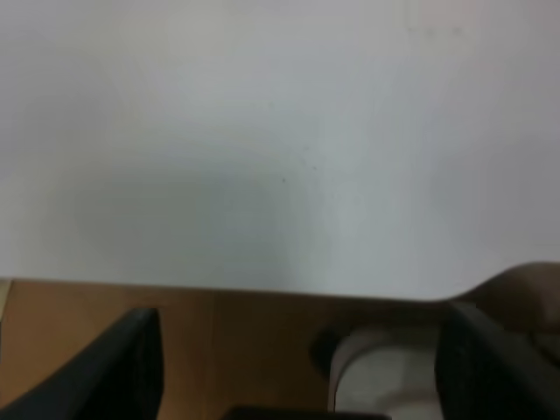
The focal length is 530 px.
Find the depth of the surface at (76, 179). The surface at (76, 179) lies at roughly 11.8 inches from the camera.
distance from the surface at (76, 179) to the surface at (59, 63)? Straight-line distance, the surface at (76, 179) to the surface at (59, 63): 2.6 inches.
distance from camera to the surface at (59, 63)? The camera depth at the surface at (59, 63) is 11.7 inches.
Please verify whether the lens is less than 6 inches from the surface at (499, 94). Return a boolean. False
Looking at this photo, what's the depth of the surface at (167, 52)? Seen from the camera, the surface at (167, 52) lies at a depth of 11.6 inches.
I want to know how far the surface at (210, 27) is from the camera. In this image, the depth of the surface at (210, 27) is roughly 11.5 inches.
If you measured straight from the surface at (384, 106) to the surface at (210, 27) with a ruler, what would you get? The actual distance between the surface at (384, 106) and the surface at (210, 27) is close to 4.1 inches.
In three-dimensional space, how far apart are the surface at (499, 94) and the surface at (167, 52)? The distance separating the surface at (499, 94) and the surface at (167, 52) is roughly 7.1 inches.
